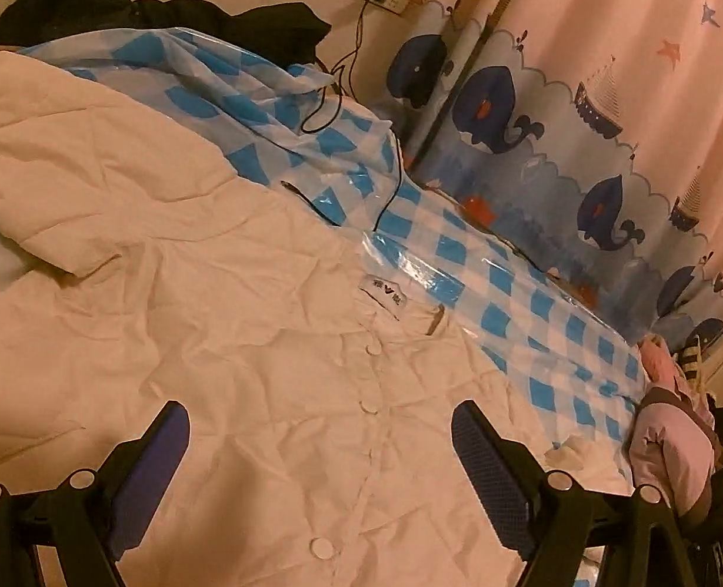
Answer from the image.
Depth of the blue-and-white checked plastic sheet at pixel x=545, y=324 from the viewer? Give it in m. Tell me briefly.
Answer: 0.628 metres from the camera.
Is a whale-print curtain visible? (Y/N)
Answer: Y
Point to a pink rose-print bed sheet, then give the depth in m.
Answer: I'd need a view that shows the pink rose-print bed sheet, and this one doesn't.
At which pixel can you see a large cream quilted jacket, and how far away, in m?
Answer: x=227, y=348, 0.228 metres
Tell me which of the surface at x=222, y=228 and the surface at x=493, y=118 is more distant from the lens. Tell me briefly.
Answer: The surface at x=493, y=118 is further.
